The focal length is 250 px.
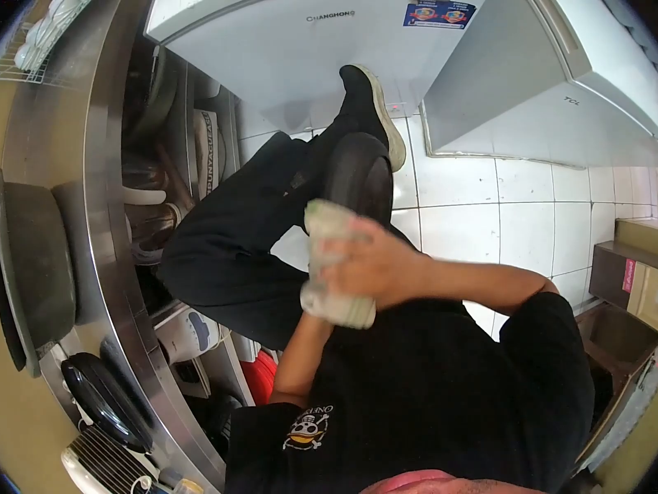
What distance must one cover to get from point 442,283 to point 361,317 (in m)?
0.117

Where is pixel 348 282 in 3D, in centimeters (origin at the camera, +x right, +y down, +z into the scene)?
(2.4, 4.3, 31.1)

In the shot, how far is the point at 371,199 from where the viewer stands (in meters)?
0.331

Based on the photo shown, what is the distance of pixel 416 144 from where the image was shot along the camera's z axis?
913 mm

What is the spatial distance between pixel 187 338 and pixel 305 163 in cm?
49.4

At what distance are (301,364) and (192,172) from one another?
21.08 inches

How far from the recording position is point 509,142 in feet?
2.654

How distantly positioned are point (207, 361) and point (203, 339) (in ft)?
0.499

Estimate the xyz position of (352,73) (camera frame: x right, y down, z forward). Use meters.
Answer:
(0.052, -0.370, 0.444)

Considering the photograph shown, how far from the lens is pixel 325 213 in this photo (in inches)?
12.98

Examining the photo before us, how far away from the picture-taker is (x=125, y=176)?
19.42 inches

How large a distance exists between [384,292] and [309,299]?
0.096 metres

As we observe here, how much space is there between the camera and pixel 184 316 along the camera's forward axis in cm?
52.7

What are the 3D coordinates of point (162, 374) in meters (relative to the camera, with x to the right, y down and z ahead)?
(-0.321, 0.244, 0.362)

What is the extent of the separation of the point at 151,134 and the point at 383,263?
2.176 ft

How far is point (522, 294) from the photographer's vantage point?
0.290m

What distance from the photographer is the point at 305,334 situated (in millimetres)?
393

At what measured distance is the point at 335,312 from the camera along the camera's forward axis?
12.23 inches
